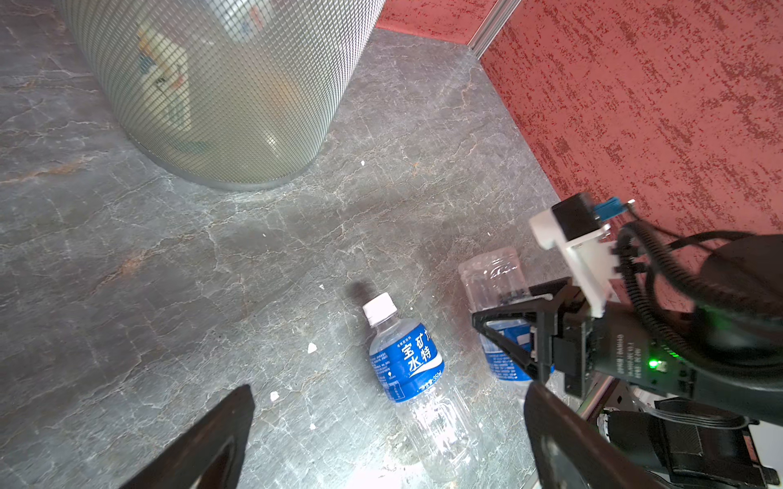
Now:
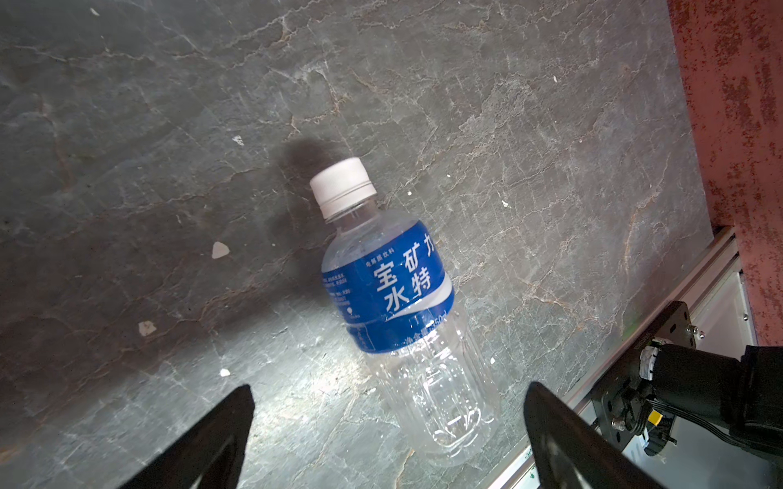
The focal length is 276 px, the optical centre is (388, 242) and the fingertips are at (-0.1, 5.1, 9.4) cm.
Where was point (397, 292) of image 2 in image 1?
[414, 359]
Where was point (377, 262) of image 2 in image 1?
[403, 344]
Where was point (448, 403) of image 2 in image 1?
[448, 429]
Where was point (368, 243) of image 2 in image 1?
[396, 335]
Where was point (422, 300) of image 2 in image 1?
[427, 363]
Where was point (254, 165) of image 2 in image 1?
[329, 299]
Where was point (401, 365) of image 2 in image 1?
[419, 405]
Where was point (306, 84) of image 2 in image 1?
[353, 254]
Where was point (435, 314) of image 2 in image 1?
[435, 372]
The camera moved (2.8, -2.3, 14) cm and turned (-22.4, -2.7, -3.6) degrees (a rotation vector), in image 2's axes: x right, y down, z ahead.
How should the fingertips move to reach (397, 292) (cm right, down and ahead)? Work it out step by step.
In image 1: (414, 359)
Lens distortion: small, but non-square pixels can throw off triangulation
Depth ≈ 12.7 cm
Right of the camera = (x − centre x) × depth ÷ focal length = (397 − 388) × 12.7 ÷ 276 = 0.4 cm
Down from the camera = (y − centre y) × depth ÷ focal length = (292 − 242) × 12.7 ÷ 276 = 2.3 cm
Offset = (right, down, depth) − fingertips = (0.4, 2.3, 12.7) − (-0.1, 5.1, 9.4) = (0.5, -2.8, 3.3) cm
Between the fingers? no
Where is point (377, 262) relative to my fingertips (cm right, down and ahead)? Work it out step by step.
In image 1: (403, 344)
Lens distortion: small
Corrected for the turn = (403, 344) rotated by (22.4, 2.7, 3.6) degrees = (412, 233)
Parallax in x = 412 − 377 = 35 px
Pixels from centre = 412 − 388 = 24 px
Depth = (focal length × move right − pixels from centre × move ahead) ÷ parallax = (276 × 2.8 − 24 × 14) ÷ 35 = (772.8 − 336) ÷ 35 = 436.8 ÷ 35 = 12.5 cm
Right of the camera = (x − centre x) × depth ÷ focal length = (377 − 388) × 12.5 ÷ 276 = -0.5 cm
Down from the camera = (y − centre y) × depth ÷ focal length = (262 − 242) × 12.5 ÷ 276 = 0.9 cm
Offset = (right, down, depth) − fingertips = (-0.5, 0.9, 12.5) − (-0.1, 5.1, 9.4) = (-0.4, -4.2, 3.1) cm
Between the fingers? no
